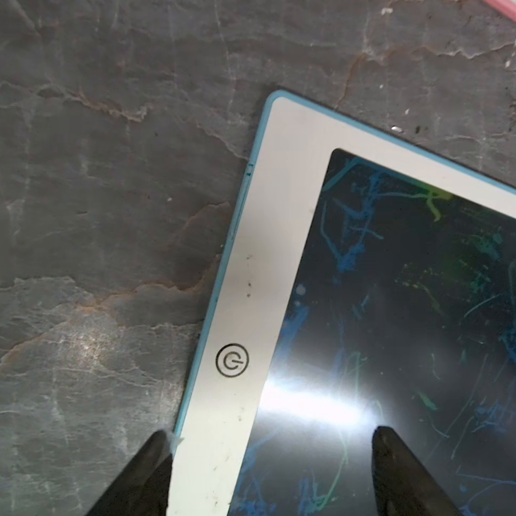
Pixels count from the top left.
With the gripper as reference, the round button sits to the left.
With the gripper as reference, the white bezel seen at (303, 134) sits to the right.
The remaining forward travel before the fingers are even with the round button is 4.6 cm.
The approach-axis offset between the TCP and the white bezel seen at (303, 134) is 7.9 cm.
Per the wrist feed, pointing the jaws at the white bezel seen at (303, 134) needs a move up.
